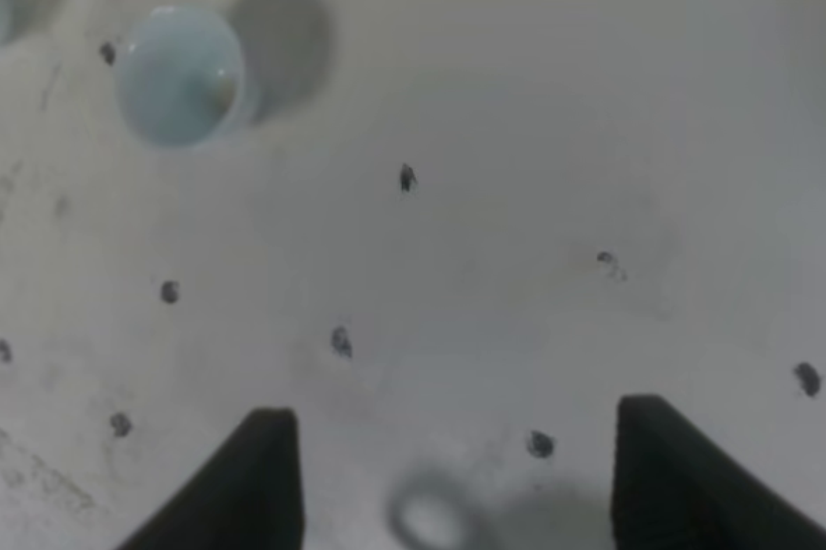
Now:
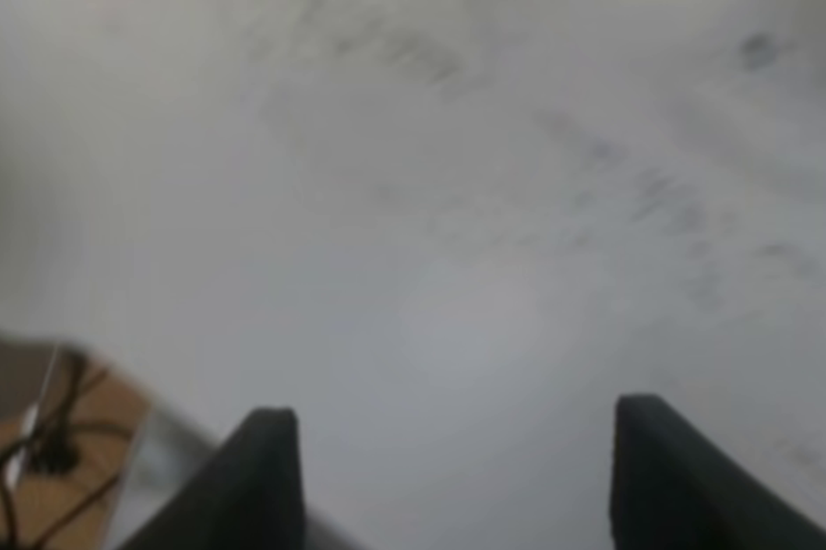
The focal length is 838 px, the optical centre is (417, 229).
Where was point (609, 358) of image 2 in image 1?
out of view
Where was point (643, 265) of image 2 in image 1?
out of view
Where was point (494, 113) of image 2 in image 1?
[121, 533]
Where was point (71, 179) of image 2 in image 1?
out of view
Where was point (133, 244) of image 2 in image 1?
out of view
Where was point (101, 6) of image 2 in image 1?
out of view
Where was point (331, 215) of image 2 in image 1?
out of view
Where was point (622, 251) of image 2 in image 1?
out of view
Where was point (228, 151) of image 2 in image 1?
out of view
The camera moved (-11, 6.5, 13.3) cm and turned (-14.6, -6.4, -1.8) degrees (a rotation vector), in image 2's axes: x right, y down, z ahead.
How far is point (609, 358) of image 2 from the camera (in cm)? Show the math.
Same point in image 1: out of view, so can't triangulate
Estimated depth ≈ 26.1 cm
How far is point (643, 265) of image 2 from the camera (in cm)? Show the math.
Same point in image 1: out of view, so can't triangulate
Estimated depth ≈ 25.0 cm
